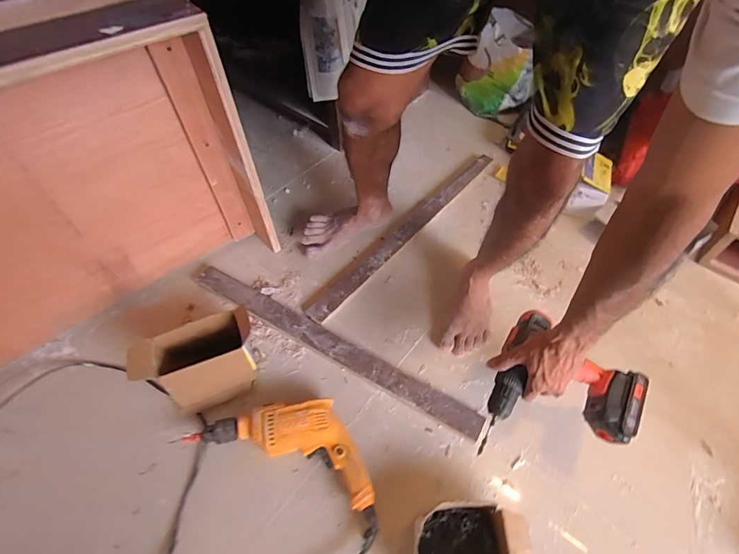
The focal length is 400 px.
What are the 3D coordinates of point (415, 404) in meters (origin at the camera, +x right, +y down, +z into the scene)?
(0.092, 0.248, 0.764)

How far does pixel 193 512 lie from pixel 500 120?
137.1 cm

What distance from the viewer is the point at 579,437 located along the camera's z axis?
2.360 ft

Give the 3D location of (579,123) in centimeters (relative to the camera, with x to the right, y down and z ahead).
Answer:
(24.6, -17.8, 43.8)

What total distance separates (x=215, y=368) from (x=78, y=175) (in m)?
0.410

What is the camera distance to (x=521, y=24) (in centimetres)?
131.0

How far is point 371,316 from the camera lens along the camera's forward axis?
912 mm

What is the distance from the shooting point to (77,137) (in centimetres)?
67.3

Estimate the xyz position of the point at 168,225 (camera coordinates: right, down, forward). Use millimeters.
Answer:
(-434, -113, 906)

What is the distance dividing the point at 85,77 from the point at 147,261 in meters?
0.403

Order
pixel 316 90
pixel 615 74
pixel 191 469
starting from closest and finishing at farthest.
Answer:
pixel 615 74 < pixel 191 469 < pixel 316 90

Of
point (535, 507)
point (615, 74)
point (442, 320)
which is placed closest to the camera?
point (615, 74)

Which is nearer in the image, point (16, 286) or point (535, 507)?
point (535, 507)

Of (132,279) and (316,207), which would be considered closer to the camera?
(132,279)

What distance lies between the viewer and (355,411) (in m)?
0.781

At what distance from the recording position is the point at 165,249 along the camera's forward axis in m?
0.934

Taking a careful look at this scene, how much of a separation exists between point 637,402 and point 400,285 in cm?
54.2

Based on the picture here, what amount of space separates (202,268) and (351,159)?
498mm

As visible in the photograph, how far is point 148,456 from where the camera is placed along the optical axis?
2.455 ft

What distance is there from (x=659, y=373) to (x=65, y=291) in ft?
4.053

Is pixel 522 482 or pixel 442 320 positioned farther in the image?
pixel 442 320

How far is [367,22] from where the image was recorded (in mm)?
523

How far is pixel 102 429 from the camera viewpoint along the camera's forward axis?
78.2 centimetres
